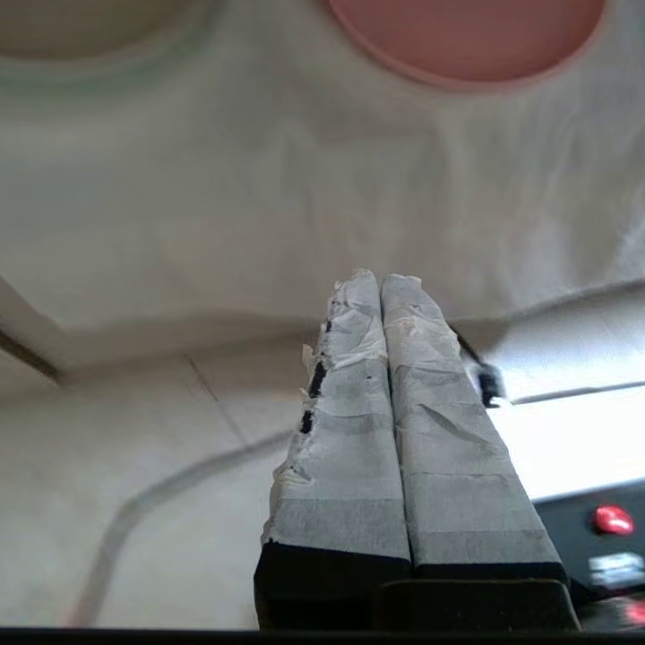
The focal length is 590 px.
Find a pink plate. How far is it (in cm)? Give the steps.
Position in the image: (467, 46)
Edges: (358, 45), (585, 45)
Apparent size = 585 − 358 = 227 px
Actual size ≈ 15.5 cm
Depth = focal length × actual size / apparent size = 590 × 15.5 / 227 = 40.3 cm
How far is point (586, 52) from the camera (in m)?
0.399
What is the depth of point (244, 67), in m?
0.365
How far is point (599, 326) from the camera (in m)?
0.836
